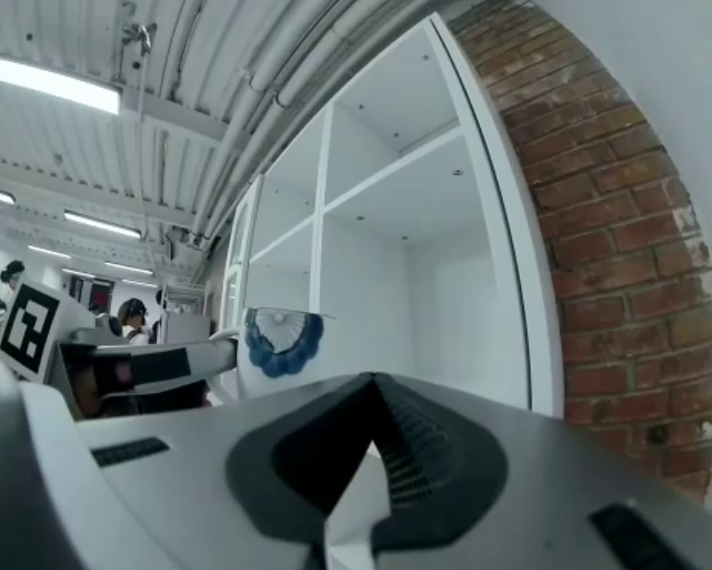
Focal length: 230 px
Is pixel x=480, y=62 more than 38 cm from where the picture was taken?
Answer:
Yes.
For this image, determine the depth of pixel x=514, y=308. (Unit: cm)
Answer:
15.6 cm.
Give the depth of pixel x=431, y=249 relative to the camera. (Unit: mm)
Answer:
487 mm.
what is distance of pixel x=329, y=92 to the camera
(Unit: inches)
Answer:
39.1 in.
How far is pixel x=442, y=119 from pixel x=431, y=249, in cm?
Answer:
33.9 cm.
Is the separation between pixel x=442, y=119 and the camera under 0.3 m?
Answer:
No.
